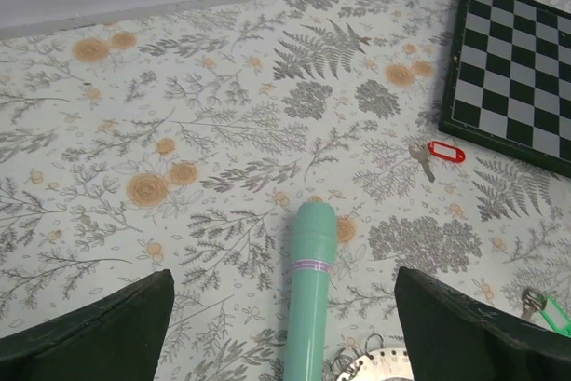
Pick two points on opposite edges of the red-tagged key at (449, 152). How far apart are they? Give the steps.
Actual span ≈ 4.6 cm
Endpoints: (430, 146), (465, 158)
Span in the image = √((465 − 430)² + (158 − 146)²) = 37 px
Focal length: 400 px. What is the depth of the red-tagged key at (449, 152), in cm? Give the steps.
Distance = focal length × actual span ÷ span in the image = 400 × 4.6 ÷ 37 = 49.7 cm
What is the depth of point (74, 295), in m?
0.355
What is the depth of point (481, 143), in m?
0.498
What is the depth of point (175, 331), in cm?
35.6
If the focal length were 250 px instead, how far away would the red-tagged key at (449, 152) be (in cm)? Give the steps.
Distance = focal length × actual span ÷ span in the image = 250 × 4.6 ÷ 37 = 31.1 cm
